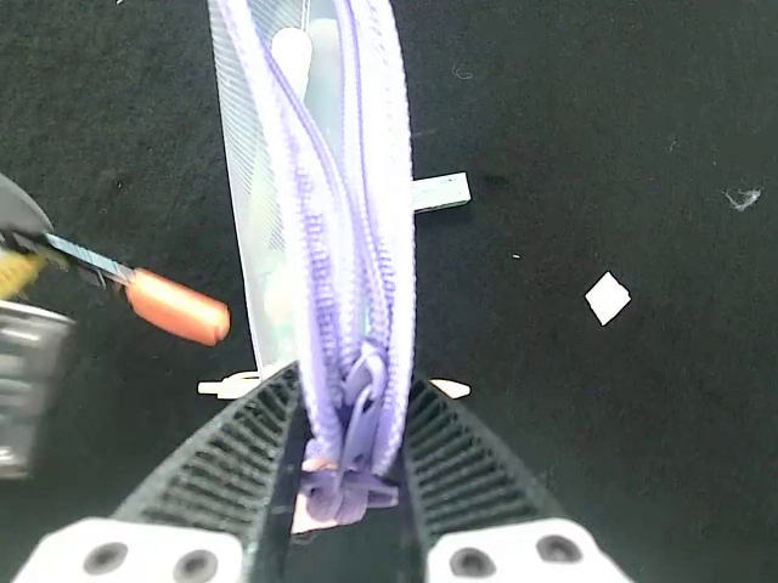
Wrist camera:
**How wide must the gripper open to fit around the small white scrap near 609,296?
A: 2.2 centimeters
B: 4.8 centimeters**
A

